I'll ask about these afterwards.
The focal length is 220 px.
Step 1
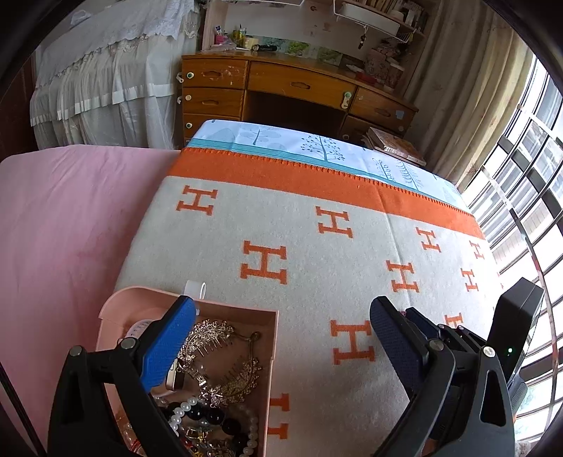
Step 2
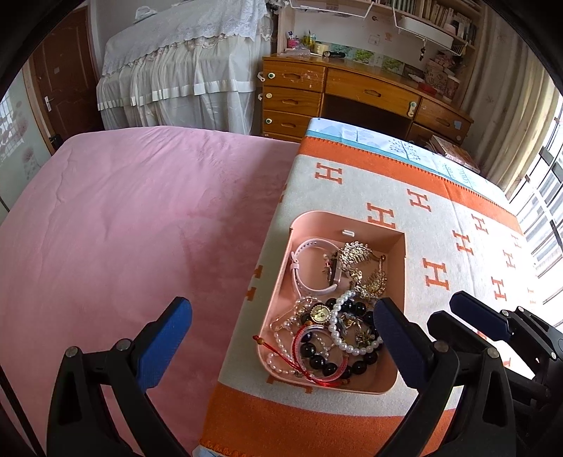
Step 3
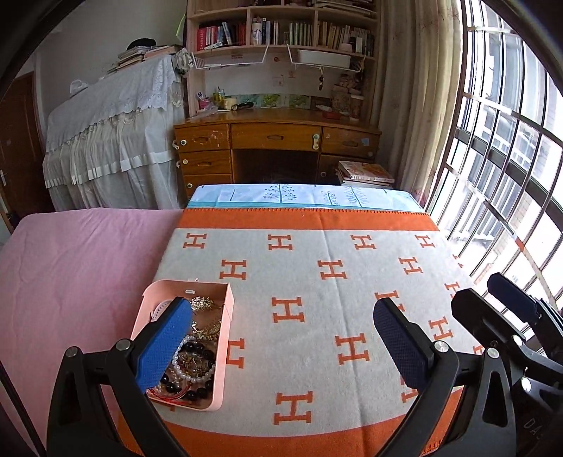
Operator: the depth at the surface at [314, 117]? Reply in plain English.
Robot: The distance from the camera to the surface at [314, 117] is 44.1 inches.
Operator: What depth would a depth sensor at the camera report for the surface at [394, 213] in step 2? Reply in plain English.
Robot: The scene depth at the surface at [394, 213] in step 2 is 12.1 inches.
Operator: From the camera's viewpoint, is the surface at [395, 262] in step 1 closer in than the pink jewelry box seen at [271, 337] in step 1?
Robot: no
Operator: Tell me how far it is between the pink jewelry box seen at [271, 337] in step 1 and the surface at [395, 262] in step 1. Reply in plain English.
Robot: Taking depth into account, the pink jewelry box seen at [271, 337] in step 1 and the surface at [395, 262] in step 1 are 7.6 inches apart.
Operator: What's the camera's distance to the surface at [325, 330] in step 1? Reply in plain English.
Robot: The estimated depth of the surface at [325, 330] in step 1 from the camera is 7.4 inches.
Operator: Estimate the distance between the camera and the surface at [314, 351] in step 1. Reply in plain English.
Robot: The camera's distance to the surface at [314, 351] in step 1 comes out to 6.9 inches.
